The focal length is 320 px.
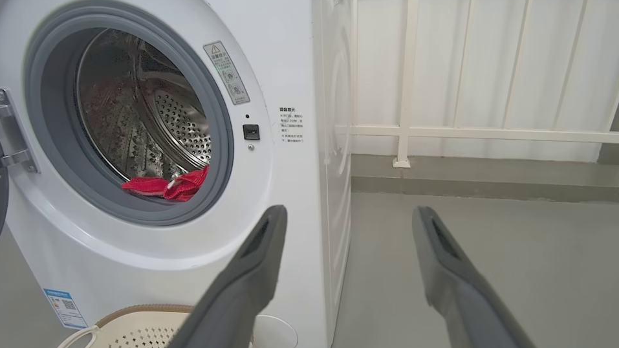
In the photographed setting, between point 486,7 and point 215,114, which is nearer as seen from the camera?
point 215,114

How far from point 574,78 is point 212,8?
129.3 centimetres

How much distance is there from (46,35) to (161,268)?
0.390 m

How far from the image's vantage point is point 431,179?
3.727ft

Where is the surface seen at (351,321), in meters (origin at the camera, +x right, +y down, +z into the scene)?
(0.091, 0.319, 0.684)

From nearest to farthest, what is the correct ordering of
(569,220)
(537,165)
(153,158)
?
(153,158) → (569,220) → (537,165)

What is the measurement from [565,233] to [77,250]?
3.971 feet

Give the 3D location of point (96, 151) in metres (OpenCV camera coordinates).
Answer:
(-0.387, -0.042, 0.600)

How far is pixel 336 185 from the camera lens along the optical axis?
55.6 cm

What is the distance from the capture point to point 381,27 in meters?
1.094

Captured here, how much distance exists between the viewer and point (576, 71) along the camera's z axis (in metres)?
1.033

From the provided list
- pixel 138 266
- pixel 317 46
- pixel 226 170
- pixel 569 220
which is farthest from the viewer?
pixel 569 220

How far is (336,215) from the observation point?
569 mm

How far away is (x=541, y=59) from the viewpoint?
1.041 metres

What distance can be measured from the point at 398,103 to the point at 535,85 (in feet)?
1.677

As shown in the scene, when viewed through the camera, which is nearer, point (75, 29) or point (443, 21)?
point (75, 29)

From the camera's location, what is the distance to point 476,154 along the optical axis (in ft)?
4.162

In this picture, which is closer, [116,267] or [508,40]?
[116,267]

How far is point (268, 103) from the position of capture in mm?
399

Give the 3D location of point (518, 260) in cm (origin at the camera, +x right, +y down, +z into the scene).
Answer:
(55.7, 23.3, 79.6)

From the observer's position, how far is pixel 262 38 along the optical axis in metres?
0.368

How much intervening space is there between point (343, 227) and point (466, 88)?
0.807m

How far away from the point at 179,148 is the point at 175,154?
1.7 centimetres
